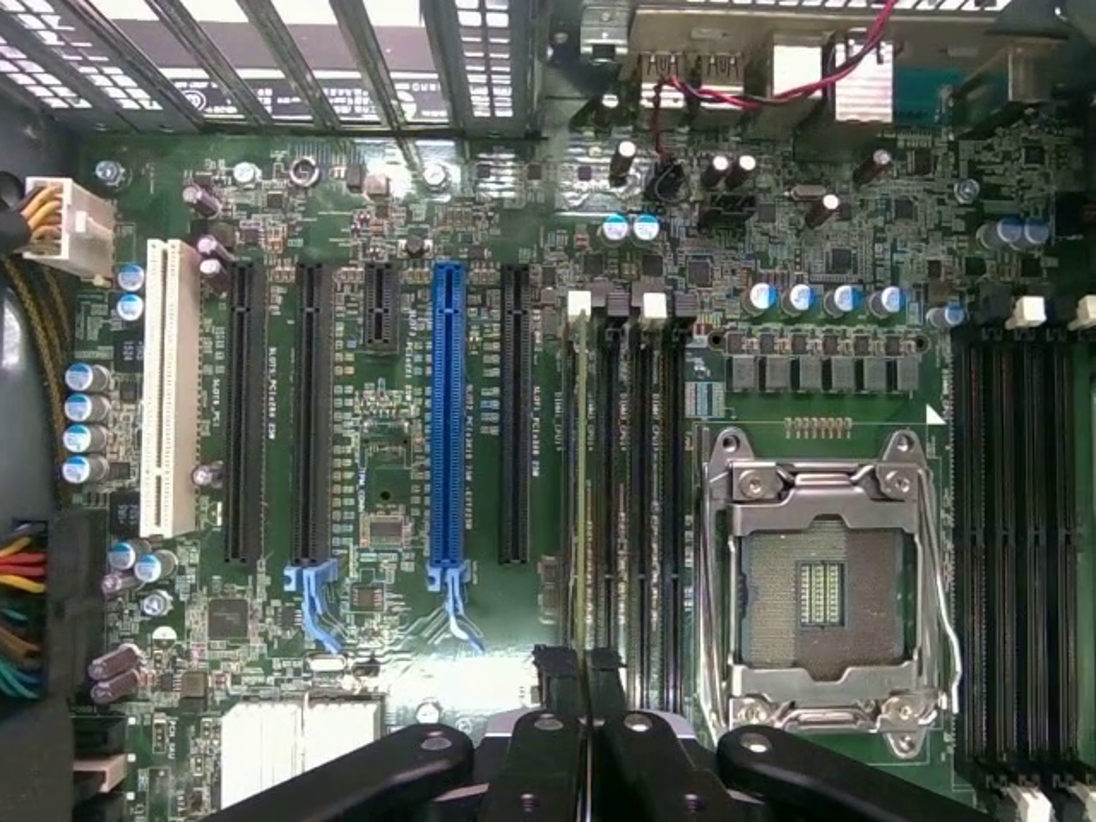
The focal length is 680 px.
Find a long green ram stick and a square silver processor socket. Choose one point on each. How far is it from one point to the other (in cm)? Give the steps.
Long green ram stick: pixel (583, 482), depth ≈ 20.6 cm
Square silver processor socket: pixel (822, 584), depth ≈ 20.8 cm
Offset in the image plane ≈ 8.1 cm
Depth offset = 20.8 − 20.6 = 0.2 cm
Straight-line distance = √(offset in the image plane² + depth offset²) = √(8.1² + 0.2²) = 8.1 cm
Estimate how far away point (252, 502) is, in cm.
20.4
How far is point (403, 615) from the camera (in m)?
0.21
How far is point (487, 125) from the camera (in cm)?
20.5
